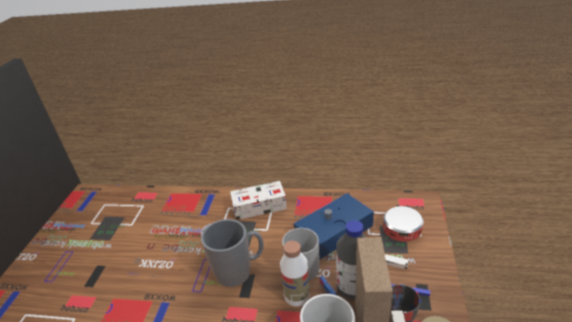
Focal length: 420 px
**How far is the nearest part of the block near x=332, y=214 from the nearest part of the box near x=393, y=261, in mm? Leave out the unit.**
81

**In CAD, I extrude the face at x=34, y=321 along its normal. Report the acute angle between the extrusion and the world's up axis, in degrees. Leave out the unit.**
0

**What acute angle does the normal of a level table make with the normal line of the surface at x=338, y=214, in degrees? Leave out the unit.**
0

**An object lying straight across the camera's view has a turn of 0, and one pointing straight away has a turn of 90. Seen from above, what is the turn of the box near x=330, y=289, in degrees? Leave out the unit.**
62

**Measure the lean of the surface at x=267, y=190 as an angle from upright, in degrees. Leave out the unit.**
90

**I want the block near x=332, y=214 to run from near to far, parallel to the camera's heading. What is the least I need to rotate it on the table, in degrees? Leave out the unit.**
57

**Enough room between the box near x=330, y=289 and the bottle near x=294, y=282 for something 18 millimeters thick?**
Yep.

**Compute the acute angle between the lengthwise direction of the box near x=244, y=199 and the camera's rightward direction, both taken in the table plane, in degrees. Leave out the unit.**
13

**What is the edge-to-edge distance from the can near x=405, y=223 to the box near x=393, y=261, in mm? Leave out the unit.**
57

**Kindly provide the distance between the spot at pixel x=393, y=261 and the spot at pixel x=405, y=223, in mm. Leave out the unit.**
100

